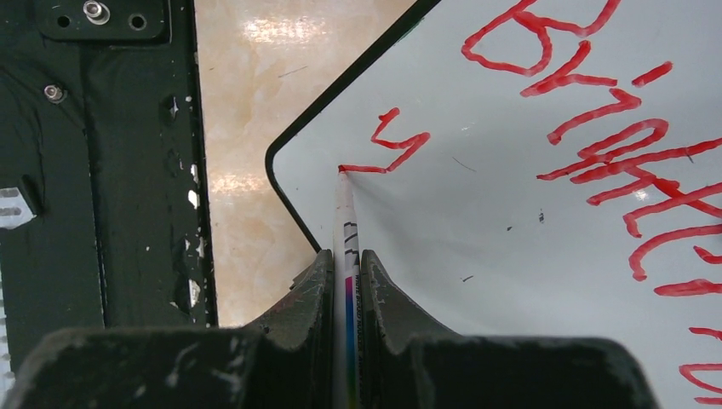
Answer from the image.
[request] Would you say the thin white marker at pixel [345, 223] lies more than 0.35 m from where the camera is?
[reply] No.
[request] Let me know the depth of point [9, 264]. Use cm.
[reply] 21.7
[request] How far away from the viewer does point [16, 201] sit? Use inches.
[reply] 8.5
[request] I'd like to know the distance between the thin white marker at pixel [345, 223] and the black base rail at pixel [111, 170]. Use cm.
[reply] 17.1
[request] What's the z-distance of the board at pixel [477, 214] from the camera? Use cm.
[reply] 15.4
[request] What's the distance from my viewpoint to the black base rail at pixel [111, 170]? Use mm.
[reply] 226
